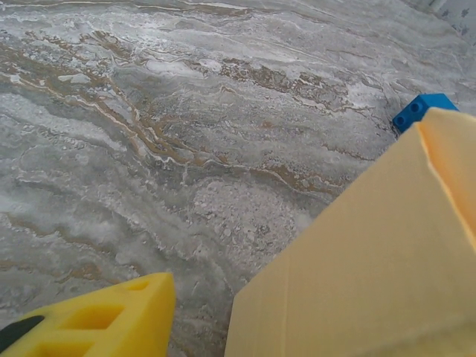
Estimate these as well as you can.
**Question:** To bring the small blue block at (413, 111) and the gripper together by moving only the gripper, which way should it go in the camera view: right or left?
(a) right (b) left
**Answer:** a

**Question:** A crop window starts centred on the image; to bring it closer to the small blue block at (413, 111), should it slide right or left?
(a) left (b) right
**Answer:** b

